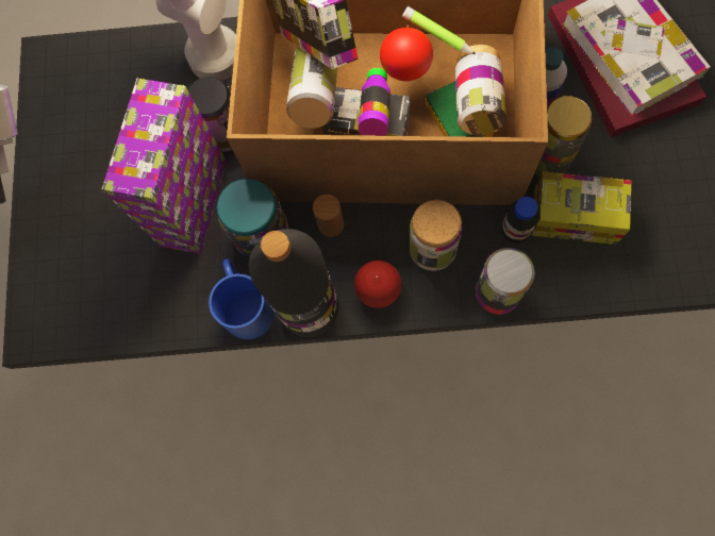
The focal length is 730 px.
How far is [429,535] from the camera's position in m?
1.578

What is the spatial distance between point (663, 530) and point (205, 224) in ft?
3.819

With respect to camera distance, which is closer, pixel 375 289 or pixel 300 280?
pixel 300 280

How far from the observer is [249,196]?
101.0cm

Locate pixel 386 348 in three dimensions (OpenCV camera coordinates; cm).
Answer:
(6.7, 18.5, 169.4)

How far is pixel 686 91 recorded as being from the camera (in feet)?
3.669

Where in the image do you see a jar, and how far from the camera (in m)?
(480, 91), 1.046 m

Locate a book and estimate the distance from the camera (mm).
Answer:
(632, 69), 1099 mm

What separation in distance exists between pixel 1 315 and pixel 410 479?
1.041 metres

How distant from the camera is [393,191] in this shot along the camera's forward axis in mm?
1079

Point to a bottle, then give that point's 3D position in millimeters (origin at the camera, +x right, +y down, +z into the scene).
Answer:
(295,281), at (-70, 15, 832)

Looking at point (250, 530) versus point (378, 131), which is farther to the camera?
point (250, 530)

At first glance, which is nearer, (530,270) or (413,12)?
(530,270)

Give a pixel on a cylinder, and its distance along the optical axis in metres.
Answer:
(328,215), 1.042 metres

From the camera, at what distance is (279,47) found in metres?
1.206

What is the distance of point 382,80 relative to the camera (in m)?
1.055

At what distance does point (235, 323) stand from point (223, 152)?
0.914ft

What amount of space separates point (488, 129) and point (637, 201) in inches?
9.99

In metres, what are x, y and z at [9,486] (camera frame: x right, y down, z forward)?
(-0.782, 0.491, 1.656)

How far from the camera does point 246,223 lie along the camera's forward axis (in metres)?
1.000

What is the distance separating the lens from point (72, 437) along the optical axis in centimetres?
167.8
